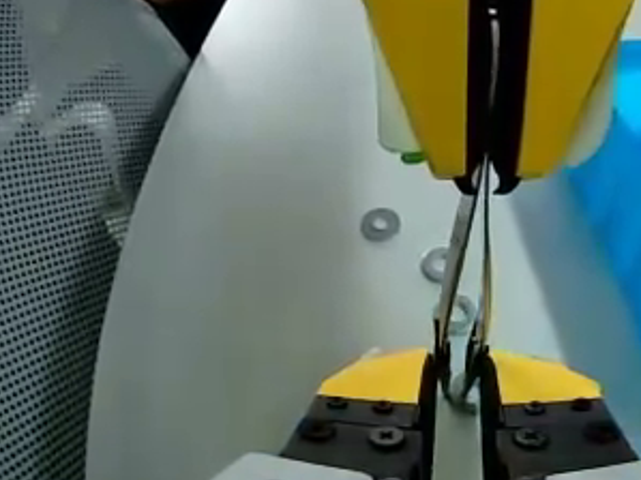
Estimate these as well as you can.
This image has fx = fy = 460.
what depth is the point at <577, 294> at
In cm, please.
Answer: 14.4cm
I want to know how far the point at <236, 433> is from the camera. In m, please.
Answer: 0.143m
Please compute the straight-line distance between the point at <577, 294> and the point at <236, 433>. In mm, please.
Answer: 129mm
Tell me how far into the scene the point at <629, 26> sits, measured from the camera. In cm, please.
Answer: 23.9cm
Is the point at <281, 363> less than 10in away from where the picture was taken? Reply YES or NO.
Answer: YES
